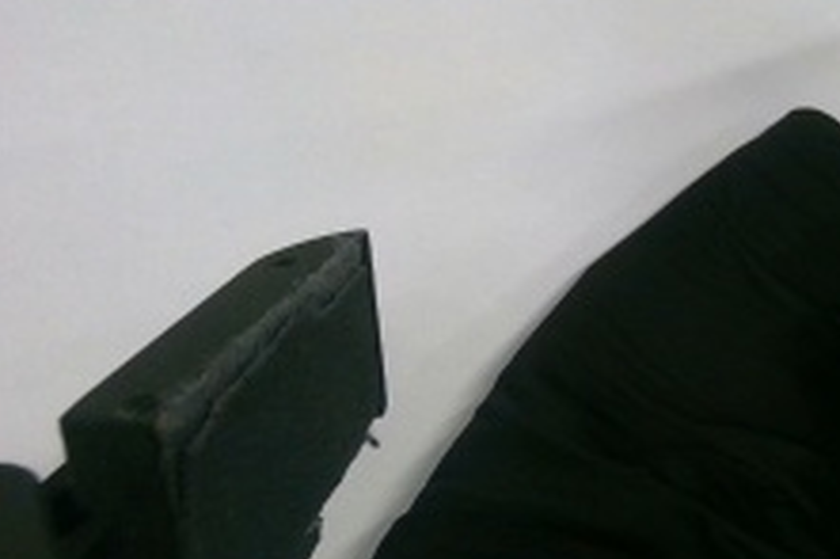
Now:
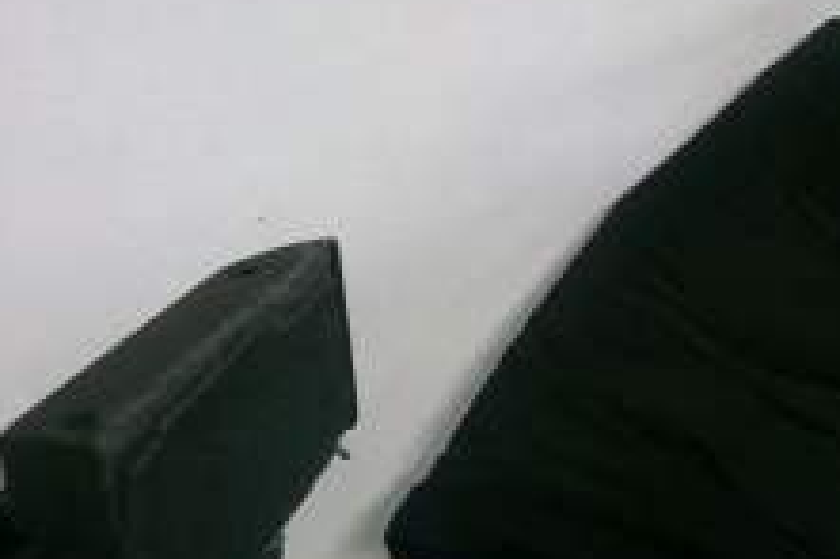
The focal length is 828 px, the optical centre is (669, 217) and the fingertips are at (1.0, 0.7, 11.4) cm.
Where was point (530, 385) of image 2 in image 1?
[501, 429]
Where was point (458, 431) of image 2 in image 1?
[436, 472]
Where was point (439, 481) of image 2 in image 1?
[421, 512]
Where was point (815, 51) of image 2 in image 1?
[778, 137]
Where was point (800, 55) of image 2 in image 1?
[765, 140]
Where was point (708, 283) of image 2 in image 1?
[666, 340]
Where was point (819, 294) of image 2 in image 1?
[767, 355]
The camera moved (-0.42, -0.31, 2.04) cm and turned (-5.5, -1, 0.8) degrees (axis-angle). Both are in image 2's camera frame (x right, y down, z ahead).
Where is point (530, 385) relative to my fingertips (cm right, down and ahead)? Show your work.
In image 1: (501, 429)
Lens distortion: small
With the camera's turn undone = (501, 429) rotated by (5.5, 1, -0.8) degrees = (522, 348)
Disparity in y = 348 - 385 = -37 px
Pixels from centre = 348 - 217 = 131 px
Depth = (focal length · move down - pixels from centre · move ahead) / disparity = (828 · (-0.31) - 131 · 2.04) / (-37) = (-256.68 - 267.24) / (-37) = -523.92 / (-37) = 14.2 cm
Right of the camera = (x - centre x) · depth / focal length = (530 - 669) · 14.2 / 828 = -2.4 cm
Down from the camera = (y - centre y) · depth / focal length = (385 - 217) · 14.2 / 828 = 2.9 cm
From the fingertips = (right, down, depth) - fingertips = (-2.4, 2.9, 14.2) - (1.0, 0.7, 11.4) = (-3.4, 2.2, 2.8) cm
Between the fingers? no
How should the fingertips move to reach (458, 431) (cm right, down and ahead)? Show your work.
In image 1: (436, 472)
Lens distortion: small
With the camera's turn undone = (436, 472) rotated by (5.5, 1, -0.8) degrees = (460, 389)
Disparity in y = 389 - 431 = -42 px
Pixels from centre = 389 - 217 = 172 px
Depth = (focal length · move down - pixels from centre · move ahead) / disparity = (828 · (-0.31) - 172 · 2.04) / (-42) = (-256.68 - 350.88) / (-42) = -607.56 / (-42) = 14.5 cm
Right of the camera = (x - centre x) · depth / focal length = (458 - 669) · 14.5 / 828 = -3.7 cm
Down from the camera = (y - centre y) · depth / focal length = (431 - 217) · 14.5 / 828 = 3.7 cm
From the fingertips = (right, down, depth) - fingertips = (-3.7, 3.7, 14.5) - (1.0, 0.7, 11.4) = (-4.7, 3.0, 3.1) cm
Between the fingers? no
